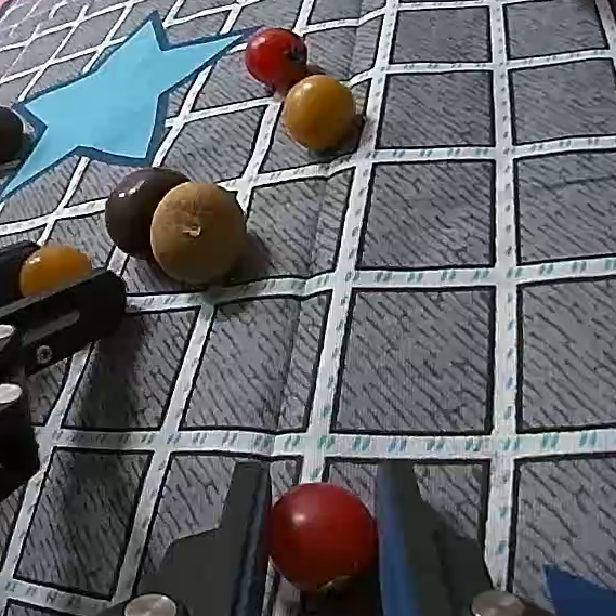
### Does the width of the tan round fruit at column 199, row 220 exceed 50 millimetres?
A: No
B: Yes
A

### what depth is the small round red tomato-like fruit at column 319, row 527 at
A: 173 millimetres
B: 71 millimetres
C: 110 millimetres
C

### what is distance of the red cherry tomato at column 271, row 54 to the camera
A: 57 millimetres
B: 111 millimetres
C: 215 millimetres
C

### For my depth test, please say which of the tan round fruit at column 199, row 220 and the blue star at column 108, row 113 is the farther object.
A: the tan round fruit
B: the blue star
B

